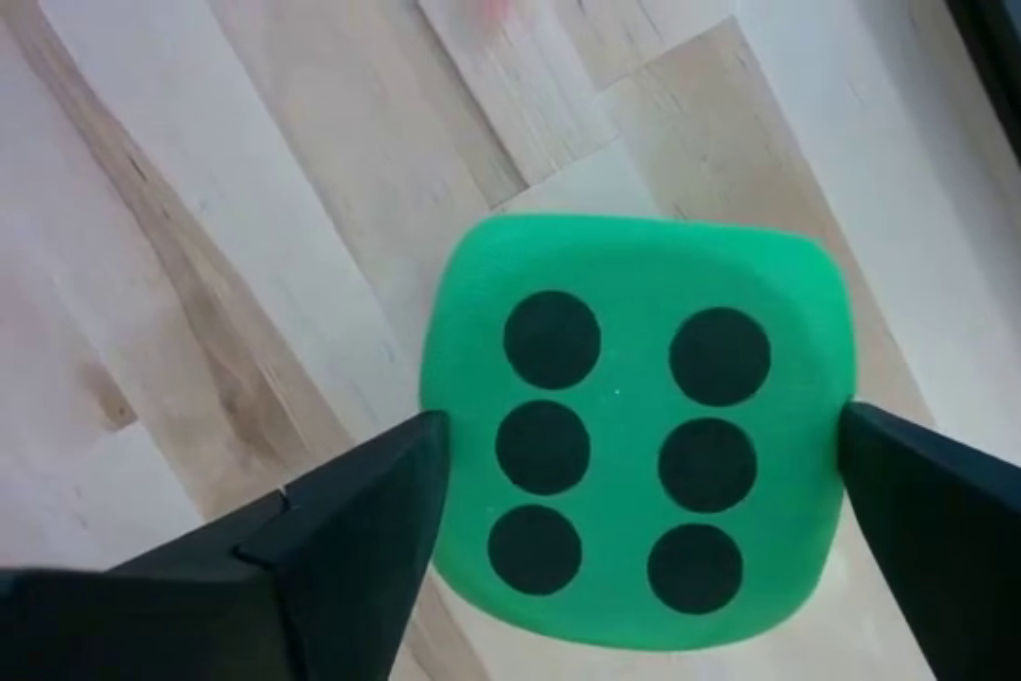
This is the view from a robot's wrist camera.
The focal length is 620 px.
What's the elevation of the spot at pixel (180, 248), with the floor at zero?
0 mm
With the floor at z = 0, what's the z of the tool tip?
77 mm
